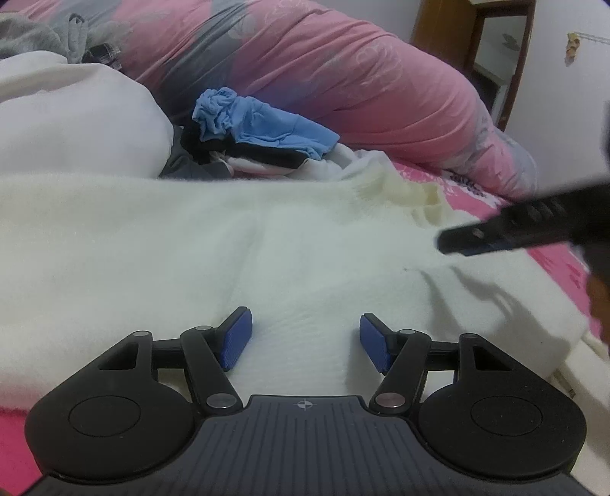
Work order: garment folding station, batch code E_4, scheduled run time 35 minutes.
Input: what depth is the crumpled blue garment seen at (263, 126) at
[centimeters]
Output: 32.7 cm
Input: Would you say the cream knit turtleneck sweater seen at (267, 247) sits under 26 cm away from the camera? Write 1 for yes and 0 for no.
Output: 1
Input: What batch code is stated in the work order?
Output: The batch code stated in the work order is E_4.
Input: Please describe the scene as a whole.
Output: A cream-coloured garment is spread across a bed with pink bedding, in front of a black gripper with blue-tipped jaws. Other clothes, including a blue item, lie behind it beside a bulky pink and grey cover. A second black device reaches in from the right, and a brown door and doorway are visible in the background.
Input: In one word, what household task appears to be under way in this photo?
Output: Laundry
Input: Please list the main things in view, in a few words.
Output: Cream garment, folded clothes, pink and grey bedding, door, black grippers
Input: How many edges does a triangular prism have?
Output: A triangular prism has nine edges.
